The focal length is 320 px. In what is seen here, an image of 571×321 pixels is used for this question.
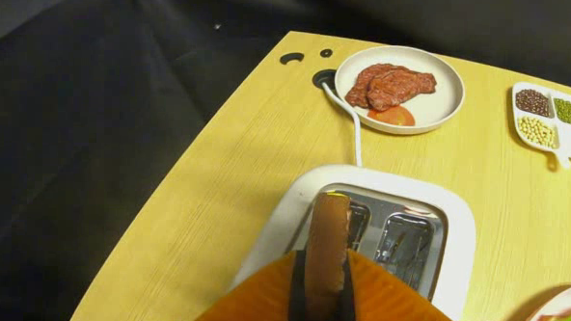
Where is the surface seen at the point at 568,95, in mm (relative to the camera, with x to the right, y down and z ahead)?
(492, -118, 378)

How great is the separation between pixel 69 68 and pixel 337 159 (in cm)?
58.6

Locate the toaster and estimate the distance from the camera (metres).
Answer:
(378,235), 0.173 metres

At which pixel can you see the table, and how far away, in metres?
[185, 235], 0.373 metres

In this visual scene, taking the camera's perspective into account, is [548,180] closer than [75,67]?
Yes

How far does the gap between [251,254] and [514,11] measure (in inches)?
23.33

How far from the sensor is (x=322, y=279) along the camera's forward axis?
0.367ft

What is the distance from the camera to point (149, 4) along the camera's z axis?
25.24 inches

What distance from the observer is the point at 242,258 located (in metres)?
0.343

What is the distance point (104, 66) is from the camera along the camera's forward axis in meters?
0.612

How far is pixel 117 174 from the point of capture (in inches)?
28.62

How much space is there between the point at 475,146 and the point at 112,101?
0.741 meters

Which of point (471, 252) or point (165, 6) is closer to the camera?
point (471, 252)

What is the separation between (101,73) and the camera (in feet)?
2.004

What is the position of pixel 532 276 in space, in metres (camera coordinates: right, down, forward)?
(0.266, 0.161, 0.250)

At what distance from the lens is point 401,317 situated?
87 millimetres

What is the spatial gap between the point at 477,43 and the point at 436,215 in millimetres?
514

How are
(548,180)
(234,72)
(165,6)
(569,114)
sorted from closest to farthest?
1. (548,180)
2. (569,114)
3. (165,6)
4. (234,72)

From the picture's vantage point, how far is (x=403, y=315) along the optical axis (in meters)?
0.087
